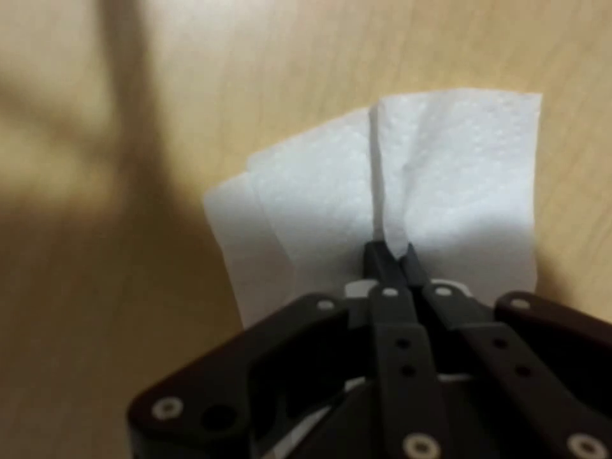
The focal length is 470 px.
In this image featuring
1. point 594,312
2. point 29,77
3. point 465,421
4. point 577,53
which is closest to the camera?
point 465,421

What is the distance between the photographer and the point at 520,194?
173 mm

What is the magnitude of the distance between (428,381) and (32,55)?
0.14 metres

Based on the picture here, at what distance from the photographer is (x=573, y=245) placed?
18.2 centimetres

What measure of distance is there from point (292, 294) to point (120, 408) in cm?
7.5

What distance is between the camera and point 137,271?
161 millimetres

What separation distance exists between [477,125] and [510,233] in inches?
1.66

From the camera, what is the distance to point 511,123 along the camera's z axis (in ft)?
0.55

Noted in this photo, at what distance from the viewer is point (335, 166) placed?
165 mm

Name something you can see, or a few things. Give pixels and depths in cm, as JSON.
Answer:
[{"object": "tissue", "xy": [331, 190], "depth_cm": 16.6}]

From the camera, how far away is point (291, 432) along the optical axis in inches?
4.38

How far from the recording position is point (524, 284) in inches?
7.00

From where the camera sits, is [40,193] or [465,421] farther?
[40,193]

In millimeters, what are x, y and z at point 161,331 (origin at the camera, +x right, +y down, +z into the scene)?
(-51, 36, 166)

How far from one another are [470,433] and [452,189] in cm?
10.4

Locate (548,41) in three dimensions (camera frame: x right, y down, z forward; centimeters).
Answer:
(8.5, -6.6, 16.3)

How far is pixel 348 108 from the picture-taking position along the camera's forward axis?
0.521ft
